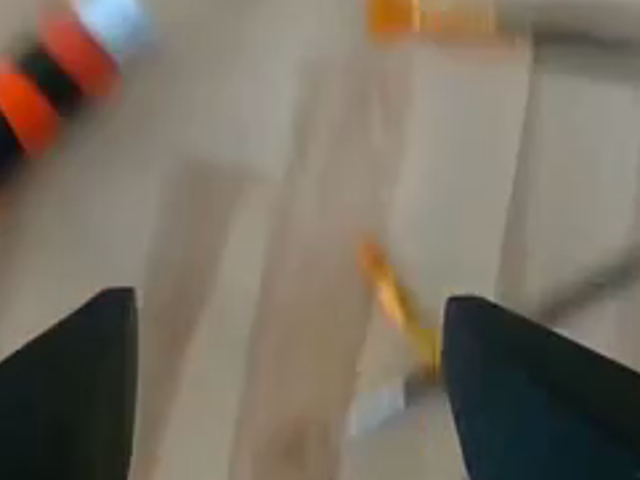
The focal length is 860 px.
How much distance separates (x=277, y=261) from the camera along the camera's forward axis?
0.329m

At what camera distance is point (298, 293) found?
33.0cm

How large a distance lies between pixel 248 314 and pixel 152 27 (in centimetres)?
11.7

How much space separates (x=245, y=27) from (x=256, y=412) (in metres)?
0.147

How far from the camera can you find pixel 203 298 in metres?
0.326

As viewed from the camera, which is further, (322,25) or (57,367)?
(322,25)

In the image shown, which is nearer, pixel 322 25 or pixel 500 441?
pixel 500 441

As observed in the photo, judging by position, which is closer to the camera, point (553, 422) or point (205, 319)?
point (553, 422)

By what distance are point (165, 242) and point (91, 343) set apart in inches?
9.49

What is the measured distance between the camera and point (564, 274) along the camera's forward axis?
1.112 feet

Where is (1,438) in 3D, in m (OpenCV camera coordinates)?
(-0.025, 0.016, 0.066)

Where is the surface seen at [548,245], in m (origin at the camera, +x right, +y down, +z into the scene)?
(0.085, 0.001, 0.339)

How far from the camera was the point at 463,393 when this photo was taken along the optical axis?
0.105 meters

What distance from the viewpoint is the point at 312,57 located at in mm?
332

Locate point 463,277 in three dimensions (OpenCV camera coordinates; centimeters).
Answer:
(5.3, 1.3, 33.5)

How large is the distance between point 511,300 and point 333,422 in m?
0.081

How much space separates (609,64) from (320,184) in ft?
0.397

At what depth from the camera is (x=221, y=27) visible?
1.080ft

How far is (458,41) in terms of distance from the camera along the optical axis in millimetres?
337

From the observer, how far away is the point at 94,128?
323mm

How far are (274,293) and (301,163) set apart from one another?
0.051 meters
